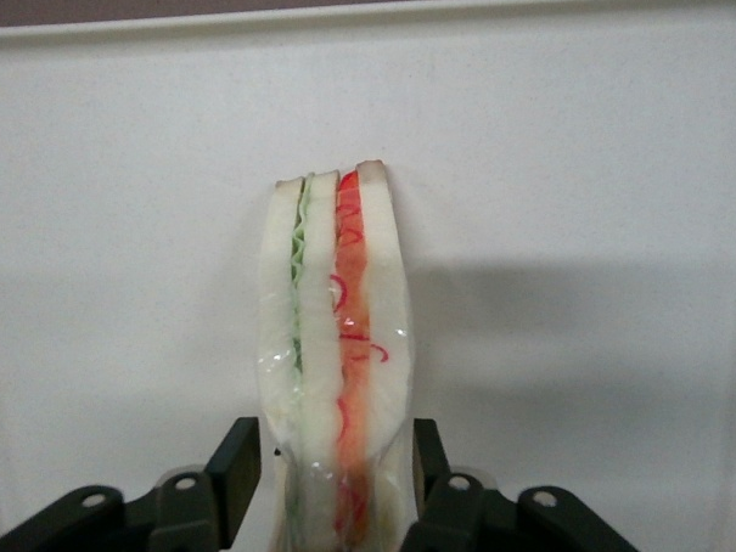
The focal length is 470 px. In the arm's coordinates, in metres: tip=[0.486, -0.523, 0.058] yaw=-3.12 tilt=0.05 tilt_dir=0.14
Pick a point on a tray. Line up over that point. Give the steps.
Tray: at (566, 139)
Where the gripper would land: (338, 439)
Error right in the picture: about 0.089 m
Error up in the picture: about 0.106 m
Picture right, in the arm's axes = (cos(yaw), sin(yaw)) = (cos(-3.12), sin(-3.12)) = (-1.000, -0.022)
Picture up, in the arm's axes = (-sin(yaw), cos(yaw)) = (0.022, -1.000)
Move = error right * picture right + error up * picture up = 0.089 * (-1.000, -0.022) + 0.106 * (0.022, -1.000) = (-0.087, -0.108) m
New position = tip + move = (0.486, -0.523) + (-0.087, -0.108) = (0.399, -0.631) m
Distance to move = sqrt((-0.087)^2 + (-0.108)^2) = 0.139 m
Already lined up (within 0.02 m)? 0.139 >= 0.02, so no
